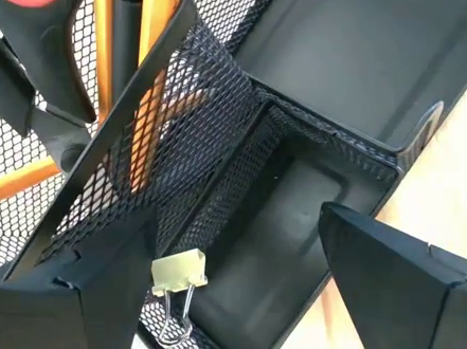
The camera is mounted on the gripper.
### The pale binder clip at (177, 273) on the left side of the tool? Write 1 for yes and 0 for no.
1

